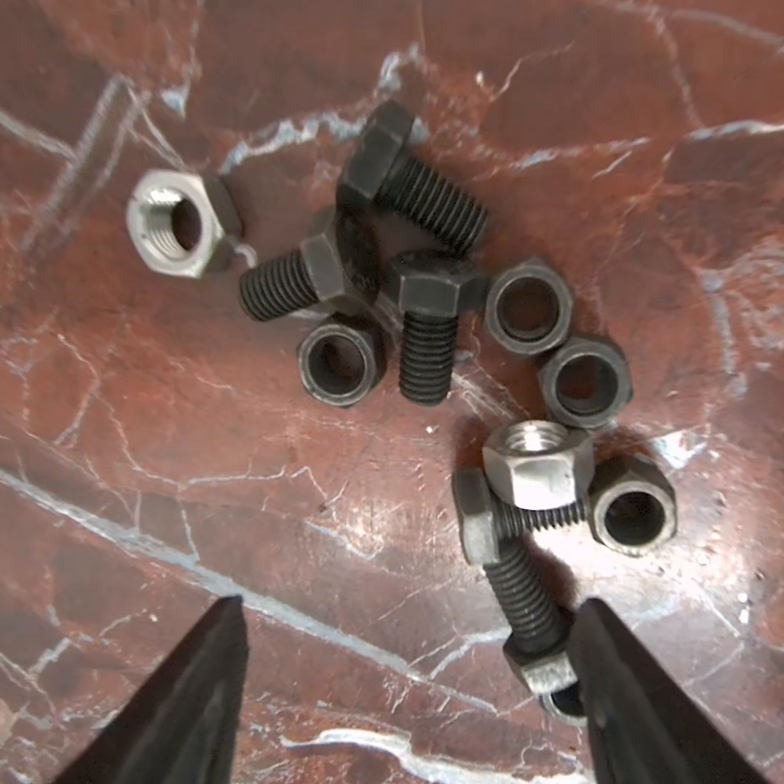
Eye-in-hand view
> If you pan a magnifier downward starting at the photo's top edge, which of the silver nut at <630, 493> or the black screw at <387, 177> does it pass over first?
The black screw
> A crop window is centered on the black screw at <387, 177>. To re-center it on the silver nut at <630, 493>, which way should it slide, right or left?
Right
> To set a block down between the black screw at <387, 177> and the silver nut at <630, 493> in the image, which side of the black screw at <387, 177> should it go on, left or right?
Right
